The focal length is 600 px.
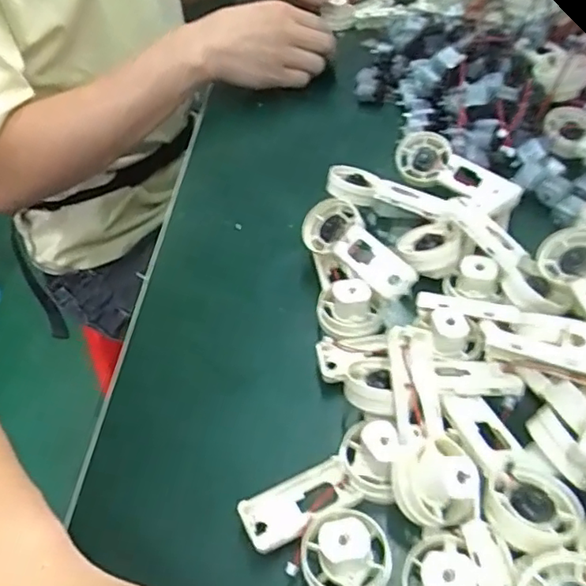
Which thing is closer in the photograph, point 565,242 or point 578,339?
point 578,339

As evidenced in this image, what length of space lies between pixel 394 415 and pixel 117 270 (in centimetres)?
47.4

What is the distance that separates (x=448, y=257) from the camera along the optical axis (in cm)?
35.9

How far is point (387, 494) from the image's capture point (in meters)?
0.282

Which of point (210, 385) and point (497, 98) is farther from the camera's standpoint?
point (497, 98)

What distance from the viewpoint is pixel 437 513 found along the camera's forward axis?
26.7 cm

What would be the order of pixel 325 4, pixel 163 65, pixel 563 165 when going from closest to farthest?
pixel 563 165
pixel 163 65
pixel 325 4

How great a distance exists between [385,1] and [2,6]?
0.372 metres

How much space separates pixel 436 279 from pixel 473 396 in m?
0.095

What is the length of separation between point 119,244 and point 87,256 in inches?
1.67

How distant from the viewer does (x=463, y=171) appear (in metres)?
0.429

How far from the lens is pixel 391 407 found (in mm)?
296

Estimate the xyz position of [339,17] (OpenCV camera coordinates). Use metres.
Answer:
(0.048, -0.282, 0.609)

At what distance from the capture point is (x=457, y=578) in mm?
240

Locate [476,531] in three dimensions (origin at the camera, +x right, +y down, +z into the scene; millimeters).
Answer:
(78, 102, 254)

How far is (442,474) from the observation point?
0.863 feet

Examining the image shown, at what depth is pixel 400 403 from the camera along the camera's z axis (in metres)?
0.292

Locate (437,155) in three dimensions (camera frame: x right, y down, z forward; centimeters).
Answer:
(10.5, -10.0, 43.2)

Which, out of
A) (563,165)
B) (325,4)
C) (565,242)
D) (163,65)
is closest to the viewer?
(565,242)

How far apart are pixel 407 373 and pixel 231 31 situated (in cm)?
35.8

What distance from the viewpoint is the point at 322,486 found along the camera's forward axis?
11.59 inches

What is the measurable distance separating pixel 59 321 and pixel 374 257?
1.766 ft
